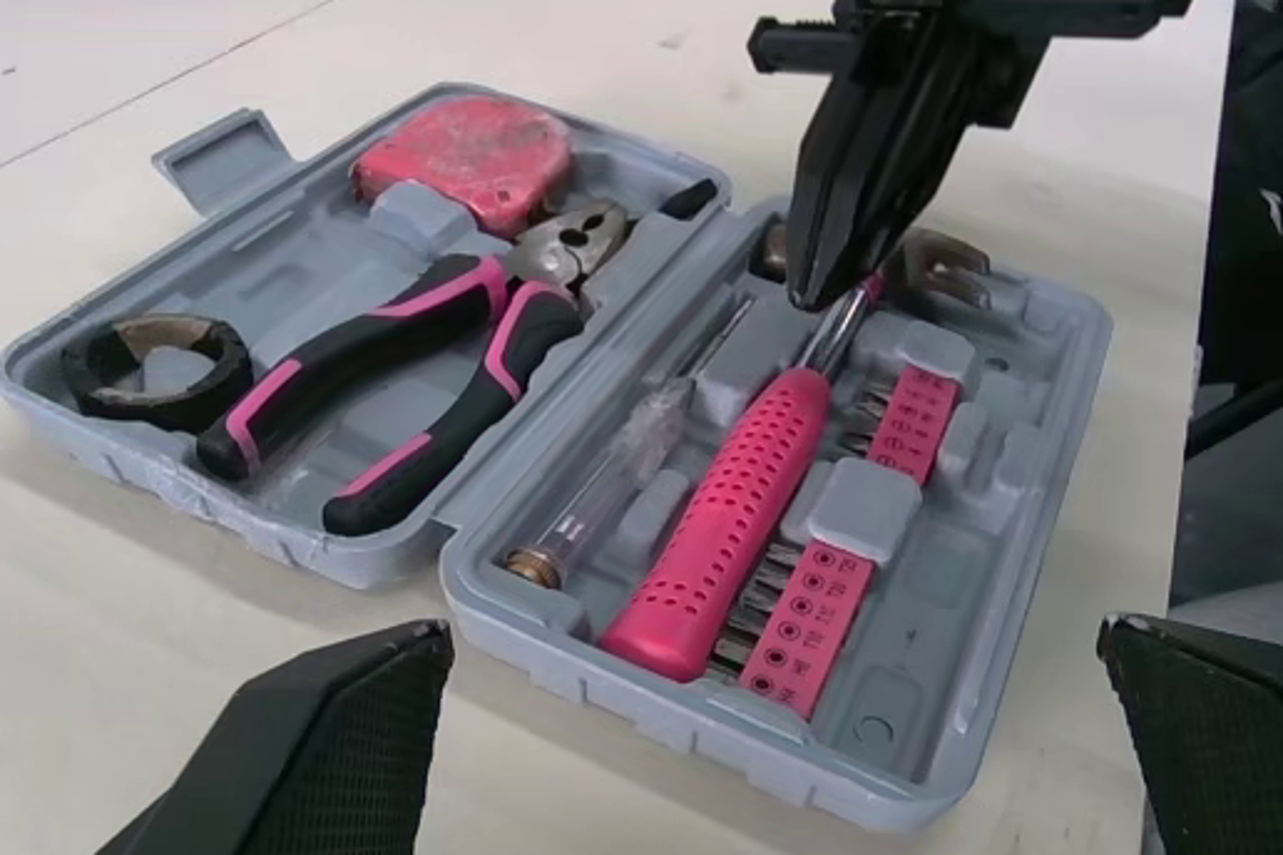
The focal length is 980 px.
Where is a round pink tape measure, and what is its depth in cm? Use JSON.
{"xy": [458, 155], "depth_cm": 31.8}
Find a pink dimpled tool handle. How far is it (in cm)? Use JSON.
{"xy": [722, 520], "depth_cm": 22.7}
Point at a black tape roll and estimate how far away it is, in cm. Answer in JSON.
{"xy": [150, 371], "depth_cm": 24.7}
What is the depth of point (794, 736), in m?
0.189
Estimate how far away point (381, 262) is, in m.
0.292
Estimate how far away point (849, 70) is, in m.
0.234
